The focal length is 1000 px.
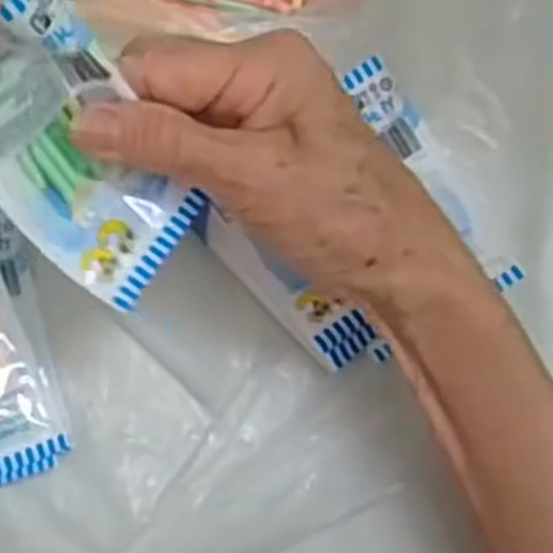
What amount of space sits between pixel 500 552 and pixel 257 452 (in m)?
0.10

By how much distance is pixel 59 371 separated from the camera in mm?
386

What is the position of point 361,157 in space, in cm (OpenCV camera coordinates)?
(2.5, -3.5, 30.2)

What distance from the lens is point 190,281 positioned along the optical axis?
0.39 m

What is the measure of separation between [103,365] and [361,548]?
122mm

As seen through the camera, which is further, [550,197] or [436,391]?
[550,197]

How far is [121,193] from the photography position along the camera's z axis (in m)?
0.32

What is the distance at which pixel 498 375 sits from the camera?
0.32 meters

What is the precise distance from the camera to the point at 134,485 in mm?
381

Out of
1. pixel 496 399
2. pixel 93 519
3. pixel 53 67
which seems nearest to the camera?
pixel 53 67

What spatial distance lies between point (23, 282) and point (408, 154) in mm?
160

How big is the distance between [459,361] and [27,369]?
0.16 meters

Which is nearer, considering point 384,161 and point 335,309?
point 384,161

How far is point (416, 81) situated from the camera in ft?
1.30

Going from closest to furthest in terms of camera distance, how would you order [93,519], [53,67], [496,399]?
[53,67], [496,399], [93,519]

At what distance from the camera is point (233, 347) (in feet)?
1.28

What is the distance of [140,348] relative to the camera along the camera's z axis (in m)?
0.39

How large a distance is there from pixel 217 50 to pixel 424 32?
11.8 centimetres

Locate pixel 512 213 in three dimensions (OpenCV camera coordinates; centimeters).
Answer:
(9.3, -2.5, 40.3)

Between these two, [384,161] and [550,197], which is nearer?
[384,161]

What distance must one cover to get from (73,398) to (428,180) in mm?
164

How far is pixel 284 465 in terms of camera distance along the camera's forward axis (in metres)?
0.39

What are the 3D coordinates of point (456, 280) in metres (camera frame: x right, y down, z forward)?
(0.055, 0.001, 0.311)
